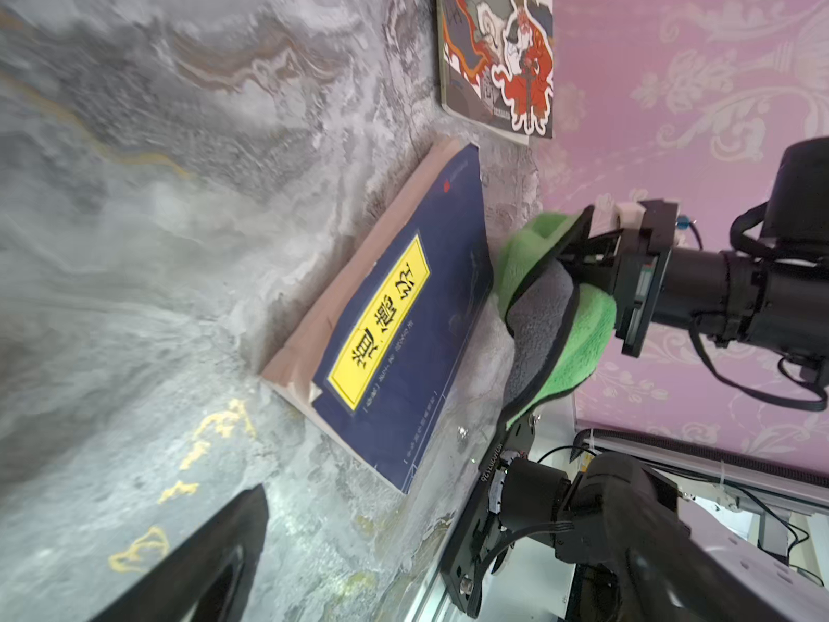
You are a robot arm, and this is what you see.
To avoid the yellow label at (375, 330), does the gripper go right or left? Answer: right
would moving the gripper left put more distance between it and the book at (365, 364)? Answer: no
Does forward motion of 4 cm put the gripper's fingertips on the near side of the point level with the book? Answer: yes
